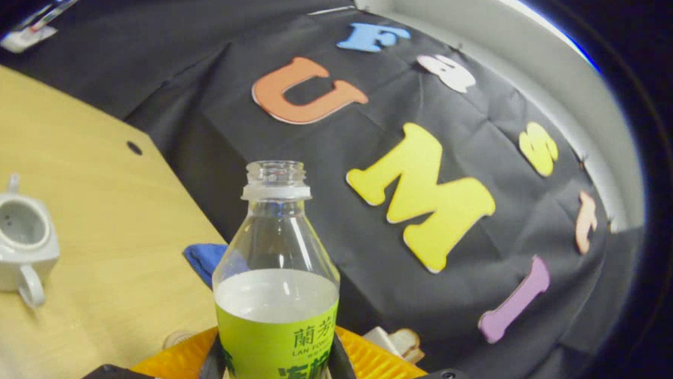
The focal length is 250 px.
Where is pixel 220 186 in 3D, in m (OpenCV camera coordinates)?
(-0.311, -0.015, 0.607)

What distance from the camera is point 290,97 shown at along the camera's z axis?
0.737 meters

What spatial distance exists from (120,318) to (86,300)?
0.139ft

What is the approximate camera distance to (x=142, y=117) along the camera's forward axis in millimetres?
689

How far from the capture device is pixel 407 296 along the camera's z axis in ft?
1.670

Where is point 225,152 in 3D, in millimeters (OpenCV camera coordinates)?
(-313, -131, 642)

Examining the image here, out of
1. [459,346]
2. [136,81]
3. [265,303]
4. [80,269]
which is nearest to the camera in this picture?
[265,303]

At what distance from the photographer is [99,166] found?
29.9 centimetres

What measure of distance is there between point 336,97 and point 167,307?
765 millimetres

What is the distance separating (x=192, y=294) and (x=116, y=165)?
376 millimetres

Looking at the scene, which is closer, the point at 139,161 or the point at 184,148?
the point at 139,161

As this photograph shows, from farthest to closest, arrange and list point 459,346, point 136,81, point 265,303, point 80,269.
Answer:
1. point 136,81
2. point 459,346
3. point 80,269
4. point 265,303

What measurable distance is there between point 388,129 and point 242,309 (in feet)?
2.281

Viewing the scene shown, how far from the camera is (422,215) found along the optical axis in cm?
59.0

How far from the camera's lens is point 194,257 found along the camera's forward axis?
1.142 ft

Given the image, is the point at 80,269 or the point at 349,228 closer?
the point at 80,269

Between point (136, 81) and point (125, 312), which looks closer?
point (125, 312)

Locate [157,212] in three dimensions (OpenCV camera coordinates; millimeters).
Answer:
(-354, 42, 387)

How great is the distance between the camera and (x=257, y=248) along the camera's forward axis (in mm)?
90

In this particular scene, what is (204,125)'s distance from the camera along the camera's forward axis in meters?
0.679

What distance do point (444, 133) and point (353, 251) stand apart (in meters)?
0.501

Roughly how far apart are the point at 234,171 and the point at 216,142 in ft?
0.455

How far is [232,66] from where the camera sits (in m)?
0.781
